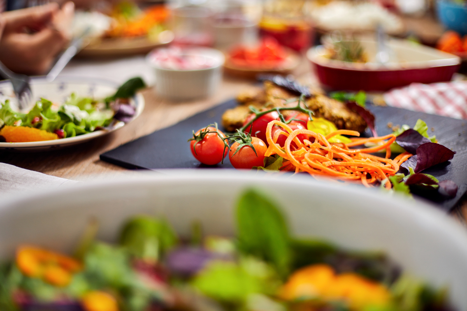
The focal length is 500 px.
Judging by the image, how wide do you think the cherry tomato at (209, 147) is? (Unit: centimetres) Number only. 3.5
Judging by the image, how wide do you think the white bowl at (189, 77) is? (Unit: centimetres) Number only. 9.6
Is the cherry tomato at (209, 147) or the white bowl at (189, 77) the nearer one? cherry tomato
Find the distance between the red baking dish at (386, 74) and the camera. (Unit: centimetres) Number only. 71.1
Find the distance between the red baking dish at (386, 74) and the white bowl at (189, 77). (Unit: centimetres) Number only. 28.2
